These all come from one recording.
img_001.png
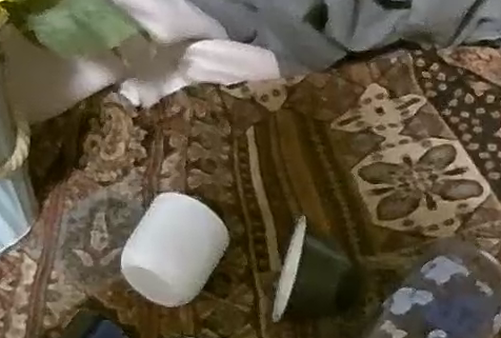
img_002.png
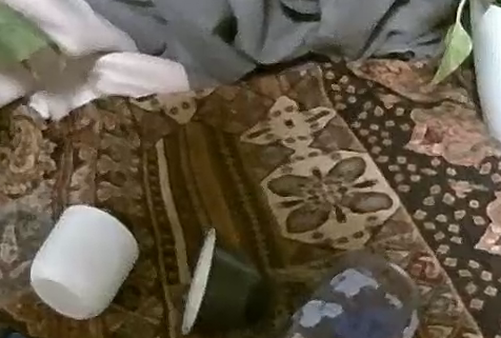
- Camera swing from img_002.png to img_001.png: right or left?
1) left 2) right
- 1) left
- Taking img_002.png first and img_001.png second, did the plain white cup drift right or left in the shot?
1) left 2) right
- 2) right
